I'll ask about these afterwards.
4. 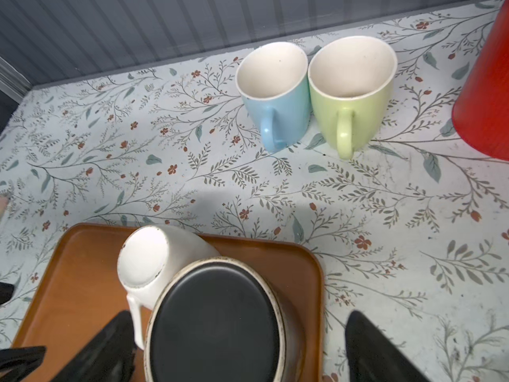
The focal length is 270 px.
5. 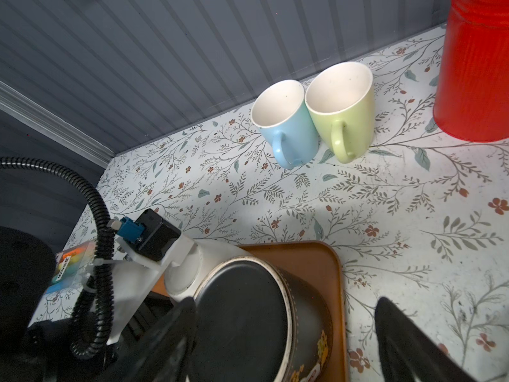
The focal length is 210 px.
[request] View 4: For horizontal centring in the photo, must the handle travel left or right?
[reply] Left.
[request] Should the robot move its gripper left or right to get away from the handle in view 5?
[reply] Left.
